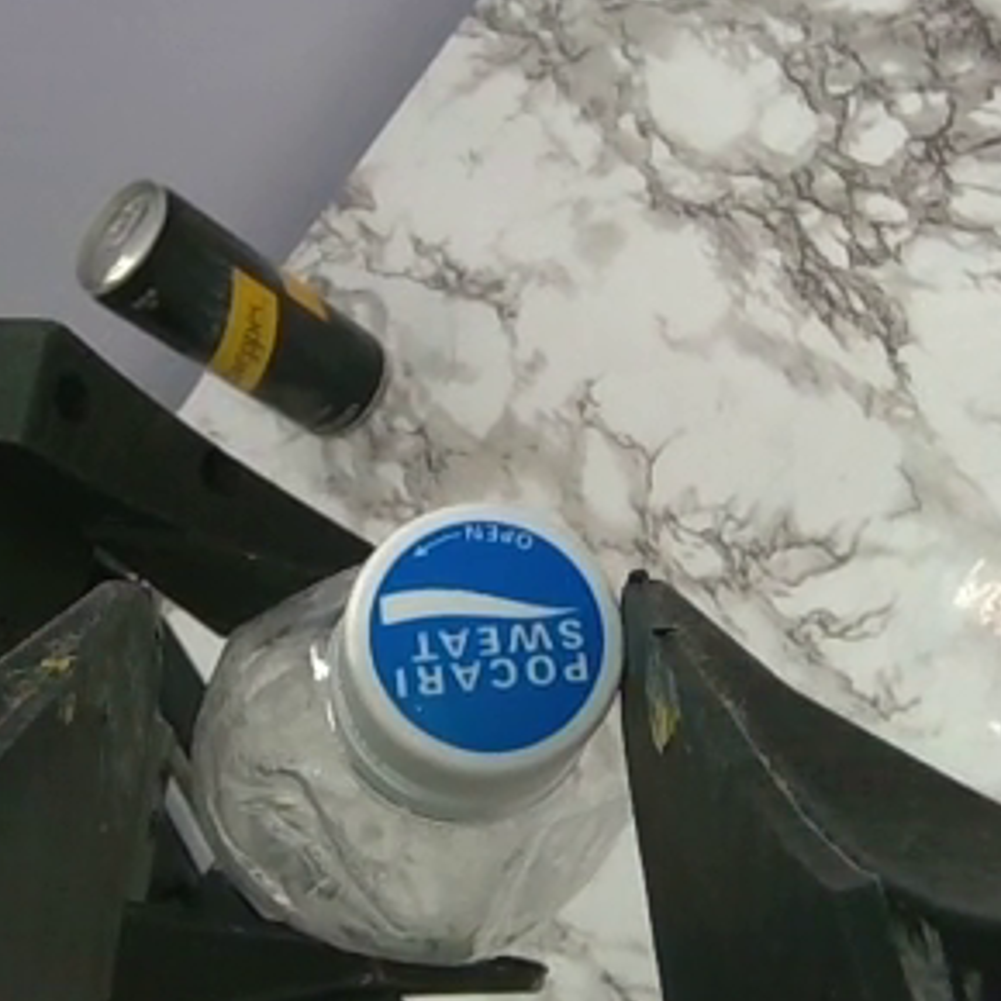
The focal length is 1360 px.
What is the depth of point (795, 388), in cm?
49.0
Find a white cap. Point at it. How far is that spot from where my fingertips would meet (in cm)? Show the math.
Where the fingertips would meet: at (381, 618), depth ≈ 14.9 cm
White cap: at (478, 640), depth ≈ 14.3 cm
Ahead = object depth − fingertip depth = 14.3 − 14.9 = -0.6 cm
Right of the fingertips ≈ 1.0 cm
Down from the fingertips ≈ 0.2 cm
Total distance = √(ahead² + right² + down²) = √((-0.6)² + 1.0² + 0.2²) = 1.2 cm
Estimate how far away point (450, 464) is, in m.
0.592
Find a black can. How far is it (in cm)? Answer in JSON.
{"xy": [163, 267], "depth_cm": 55.0}
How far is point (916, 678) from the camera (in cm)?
41.6
